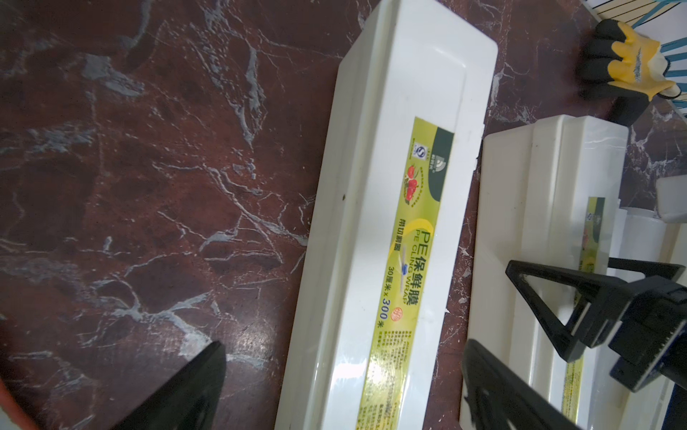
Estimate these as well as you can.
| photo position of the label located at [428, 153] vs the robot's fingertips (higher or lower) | Higher. |
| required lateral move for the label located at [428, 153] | Right. |
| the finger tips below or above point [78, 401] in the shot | Above. |
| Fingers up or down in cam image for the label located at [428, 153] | Up. |
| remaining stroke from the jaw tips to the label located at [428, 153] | 7.5 centimeters. |
